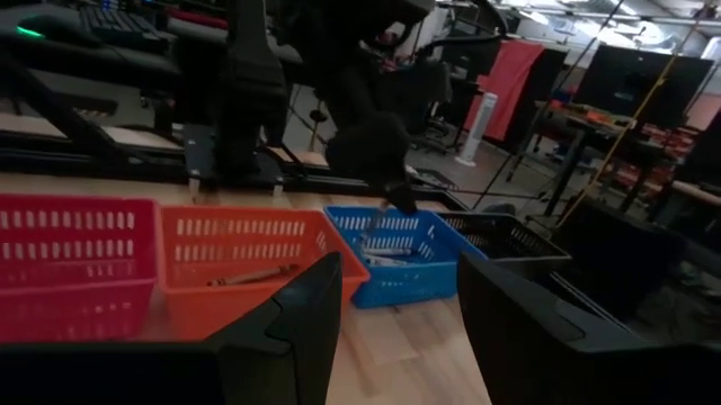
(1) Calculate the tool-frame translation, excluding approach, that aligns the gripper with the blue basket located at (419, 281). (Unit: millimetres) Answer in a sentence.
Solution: Along its own axes, the gripper should go toward the blue basket located at (419, 281) by 43 millimeters right and 139 millimeters down.
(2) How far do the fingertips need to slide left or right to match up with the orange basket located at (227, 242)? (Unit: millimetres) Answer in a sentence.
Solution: The lateral move that lines the hand up with the orange basket located at (227, 242) is 138 millimeters left.
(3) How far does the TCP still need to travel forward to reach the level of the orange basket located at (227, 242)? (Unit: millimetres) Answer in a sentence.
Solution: To be level with the orange basket located at (227, 242), the gripper must still advance 207 millimeters.
